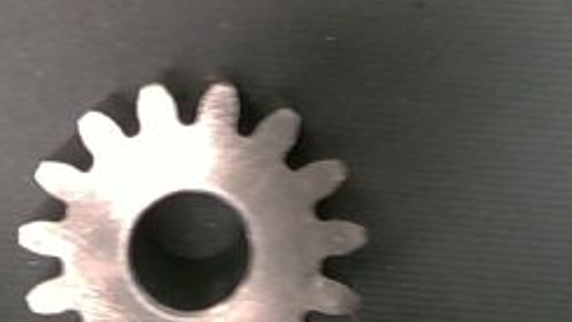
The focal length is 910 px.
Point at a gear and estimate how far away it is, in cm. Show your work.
Pixel: (157, 164)
Opposite edges: (36, 252), (346, 252)
Size in pixels = 346 - 36 = 310 px
Real size ≈ 3.7 cm
Distance from the camera = focal length · real size / size in pixels = 910 · 3.7 / 310 = 10.9 cm
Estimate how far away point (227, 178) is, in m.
0.109
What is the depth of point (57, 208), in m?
0.132
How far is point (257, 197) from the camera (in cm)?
10.9
